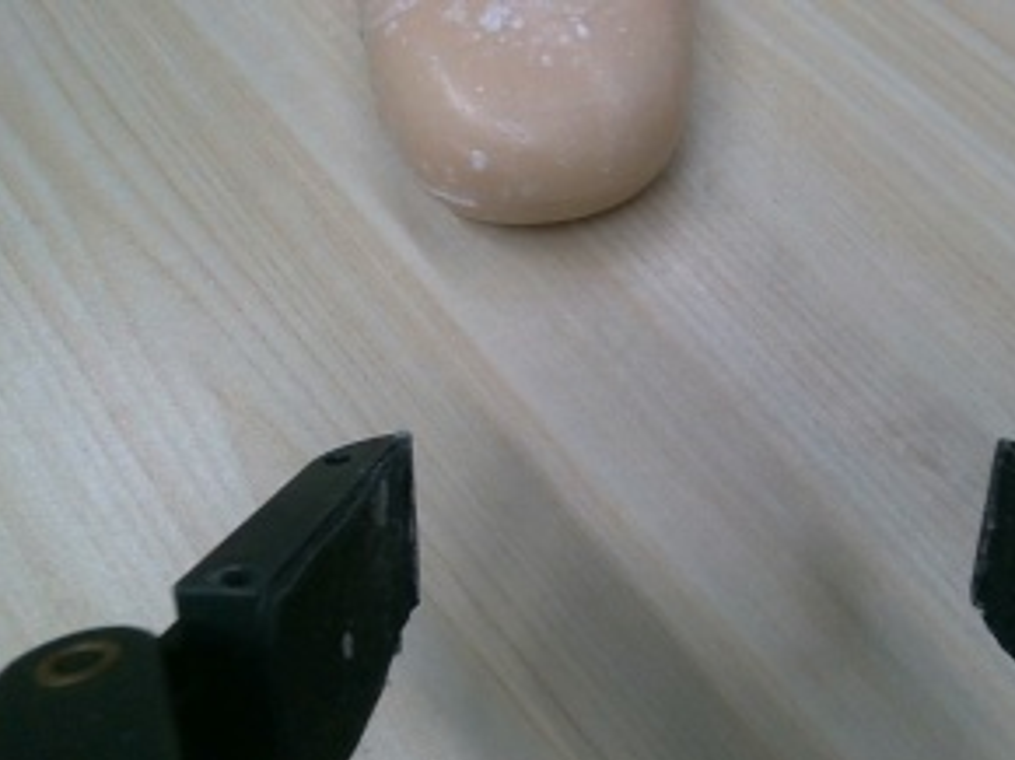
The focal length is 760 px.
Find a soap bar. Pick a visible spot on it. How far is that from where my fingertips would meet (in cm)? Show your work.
Where the fingertips would meet: at (681, 464), depth ~ 11.2 cm
Soap bar: at (533, 89), depth ~ 12.0 cm
Ahead = object depth - fingertip depth = 12.0 - 11.2 = 0.8 cm
Right of the fingertips ~ -2.3 cm
Down from the fingertips ~ -5.9 cm
Distance = sqrt(ahead**2 + right**2 + down**2) = sqrt(0.8**2 + (-2.3)**2 + (-5.9)**2) = 6.4 cm
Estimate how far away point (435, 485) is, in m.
0.132
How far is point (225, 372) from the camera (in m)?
0.135
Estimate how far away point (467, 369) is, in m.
0.136
